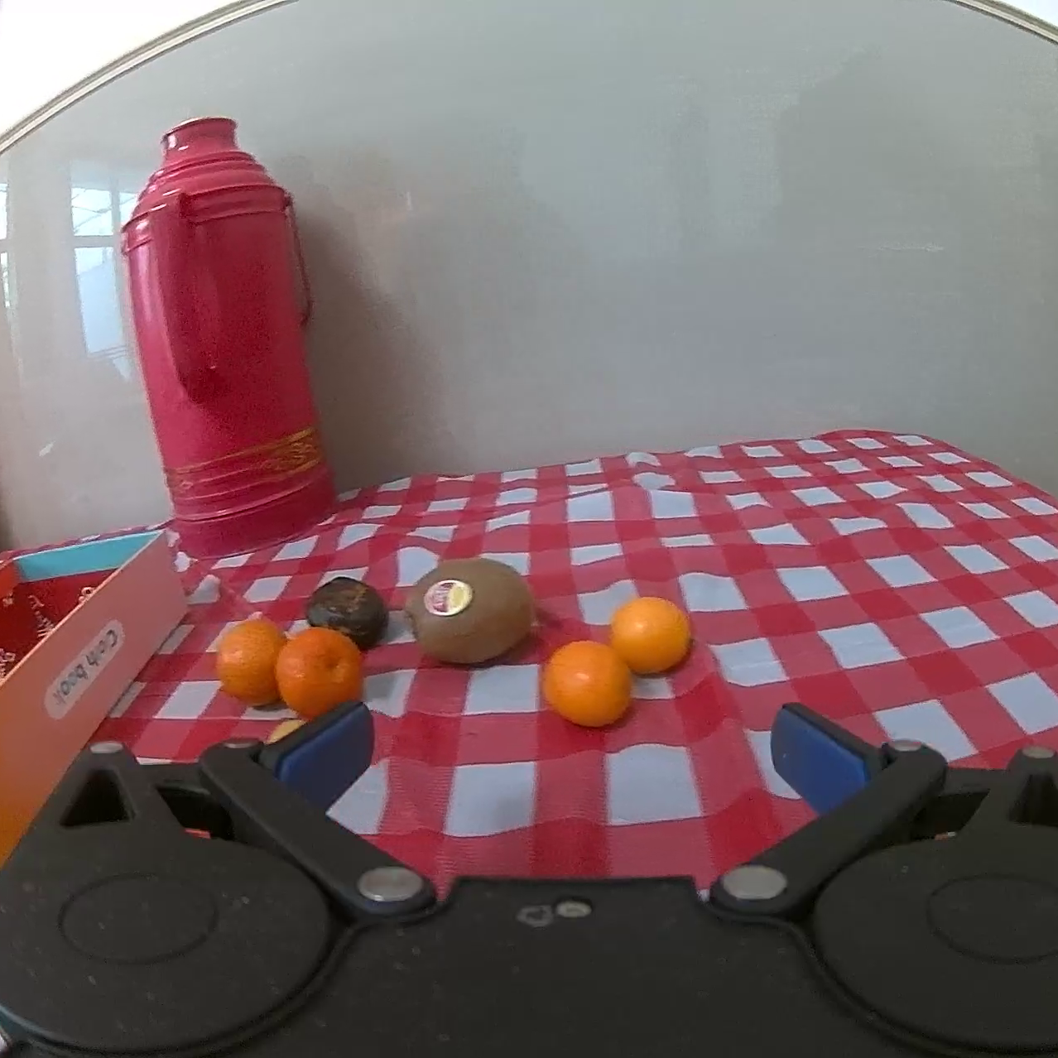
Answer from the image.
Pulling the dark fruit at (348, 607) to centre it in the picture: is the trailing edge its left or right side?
left

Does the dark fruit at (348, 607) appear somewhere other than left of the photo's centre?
no

